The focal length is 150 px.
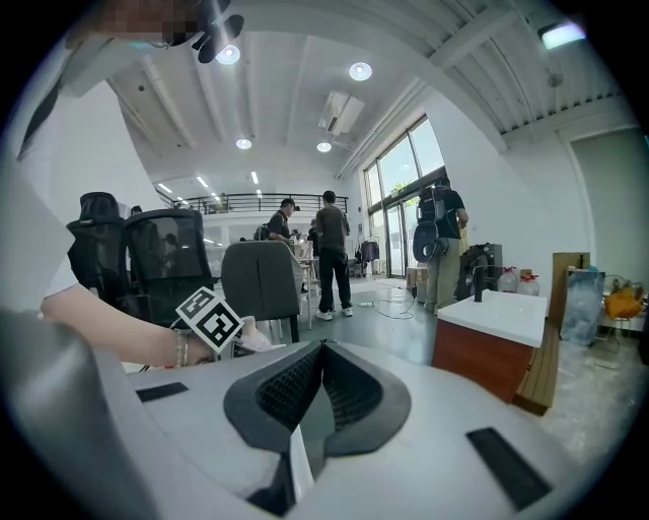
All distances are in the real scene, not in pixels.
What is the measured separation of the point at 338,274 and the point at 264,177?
582.6cm

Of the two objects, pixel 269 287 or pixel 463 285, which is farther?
pixel 463 285

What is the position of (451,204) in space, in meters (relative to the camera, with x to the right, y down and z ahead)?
(1.420, -0.653, 1.380)

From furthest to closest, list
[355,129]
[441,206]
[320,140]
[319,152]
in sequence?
1. [319,152]
2. [320,140]
3. [355,129]
4. [441,206]

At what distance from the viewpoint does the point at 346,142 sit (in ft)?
16.306

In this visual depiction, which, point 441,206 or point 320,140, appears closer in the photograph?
point 441,206

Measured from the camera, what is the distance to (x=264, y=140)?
500.1cm

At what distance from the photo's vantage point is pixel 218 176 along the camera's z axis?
16.484 ft

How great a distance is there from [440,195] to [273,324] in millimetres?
2487

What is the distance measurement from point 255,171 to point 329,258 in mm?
5897

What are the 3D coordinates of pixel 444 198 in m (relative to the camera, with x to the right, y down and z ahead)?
(1.333, -0.718, 1.392)

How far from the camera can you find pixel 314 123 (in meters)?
4.339

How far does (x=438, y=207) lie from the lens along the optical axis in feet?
4.615

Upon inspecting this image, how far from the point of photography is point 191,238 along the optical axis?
1.934 ft

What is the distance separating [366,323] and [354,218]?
210.63 inches

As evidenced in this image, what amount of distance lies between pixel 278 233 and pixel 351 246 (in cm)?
478.1

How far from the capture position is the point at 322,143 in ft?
15.056

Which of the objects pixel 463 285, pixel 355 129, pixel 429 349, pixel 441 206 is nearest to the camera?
pixel 429 349

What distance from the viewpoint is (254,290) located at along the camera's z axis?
73.4 centimetres

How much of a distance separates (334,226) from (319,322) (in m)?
1.149

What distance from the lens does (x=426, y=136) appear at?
9.590ft

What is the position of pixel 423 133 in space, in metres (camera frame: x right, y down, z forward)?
(2.632, -3.485, 2.981)

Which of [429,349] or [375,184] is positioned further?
[375,184]
